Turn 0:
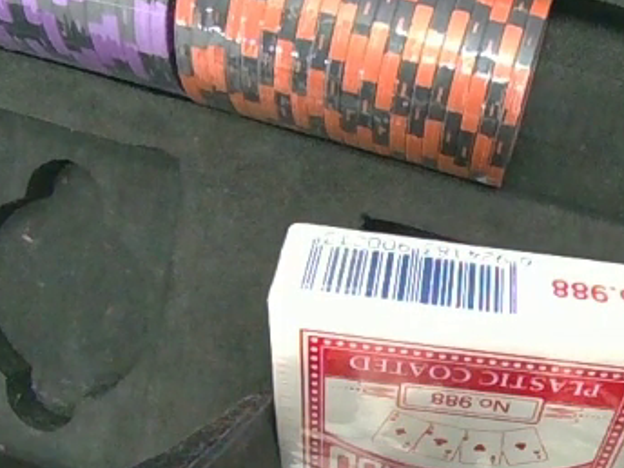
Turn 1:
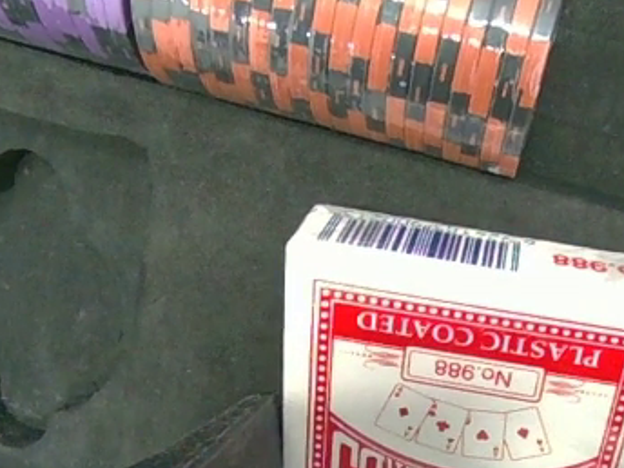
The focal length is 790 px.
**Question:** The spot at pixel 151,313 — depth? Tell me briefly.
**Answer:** The spot at pixel 151,313 sits about 16.5 centimetres away.

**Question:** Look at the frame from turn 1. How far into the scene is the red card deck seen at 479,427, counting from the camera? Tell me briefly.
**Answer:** 12.8 centimetres, roughly.

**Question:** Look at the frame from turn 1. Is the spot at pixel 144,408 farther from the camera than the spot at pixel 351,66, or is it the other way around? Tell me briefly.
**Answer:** The spot at pixel 144,408, by depth.

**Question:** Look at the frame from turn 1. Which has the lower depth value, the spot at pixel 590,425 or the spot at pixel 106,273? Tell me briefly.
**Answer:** The spot at pixel 590,425 is the nearer one.

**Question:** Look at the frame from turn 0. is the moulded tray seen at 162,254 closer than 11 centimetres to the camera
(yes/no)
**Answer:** no

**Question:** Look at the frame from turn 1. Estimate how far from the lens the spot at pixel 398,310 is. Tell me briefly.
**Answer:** Close to 12.2 centimetres.

